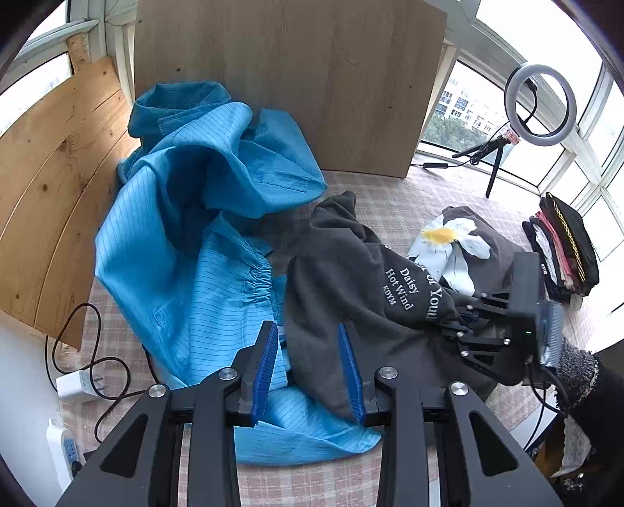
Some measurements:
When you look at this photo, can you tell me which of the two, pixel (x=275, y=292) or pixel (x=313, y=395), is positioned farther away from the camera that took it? pixel (x=275, y=292)
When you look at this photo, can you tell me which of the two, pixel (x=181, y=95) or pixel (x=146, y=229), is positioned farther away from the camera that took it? pixel (x=181, y=95)
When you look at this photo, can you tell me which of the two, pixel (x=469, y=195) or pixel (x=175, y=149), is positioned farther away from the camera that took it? pixel (x=469, y=195)
